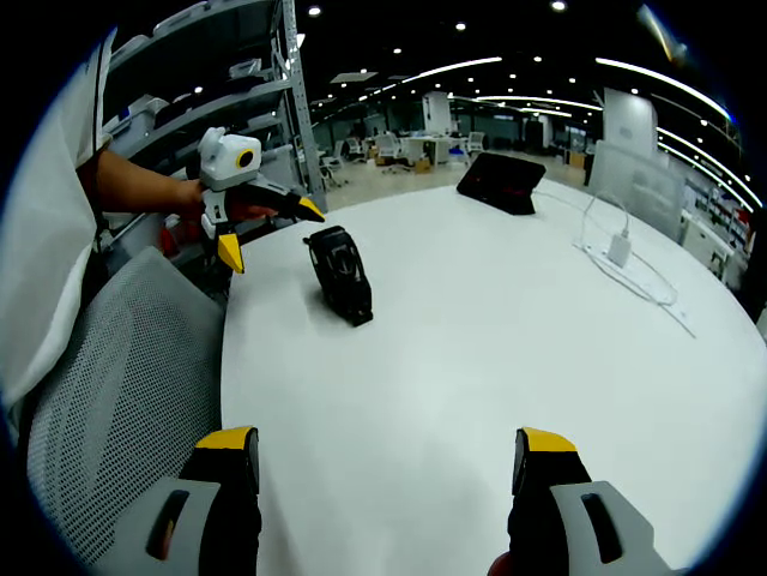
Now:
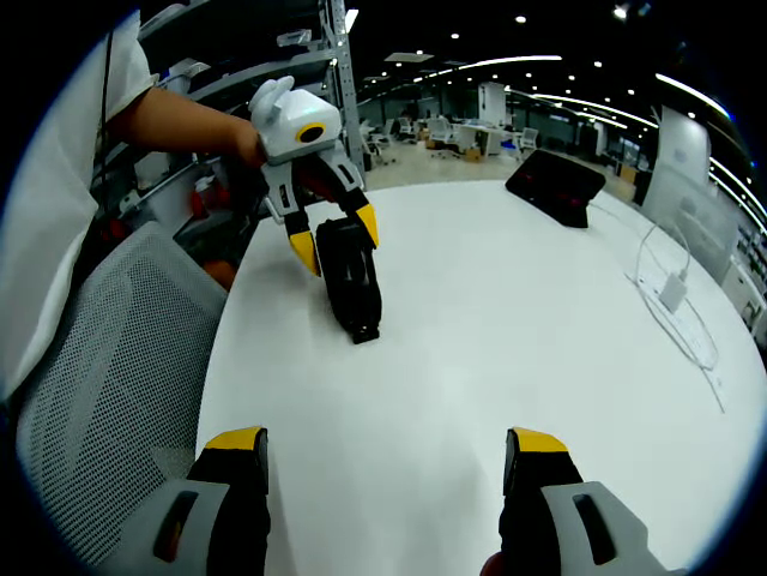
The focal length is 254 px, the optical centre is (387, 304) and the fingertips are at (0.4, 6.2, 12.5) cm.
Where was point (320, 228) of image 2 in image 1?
[312, 237]
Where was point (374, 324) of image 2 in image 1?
[368, 307]
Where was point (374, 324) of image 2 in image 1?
[368, 307]
